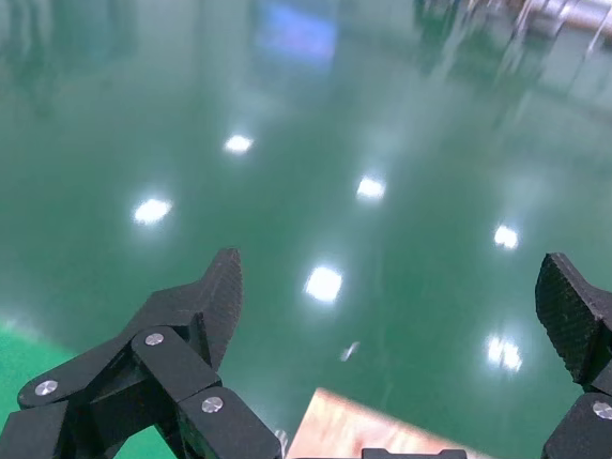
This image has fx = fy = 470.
Q1. Which sits further from the lens, the spot at pixel [23, 316] or the spot at pixel [365, 85]? Format: JSON
A1. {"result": "spot at pixel [365, 85]"}

Q2. Find the distance between the spot at pixel [138, 79] and the camera. I need it in metres. Round it. Format: JSON
A2. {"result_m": 0.86}

Q3. Report the depth value at the spot at pixel [293, 76]. I need it in metres. Round it. Format: JSON
A3. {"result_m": 0.93}

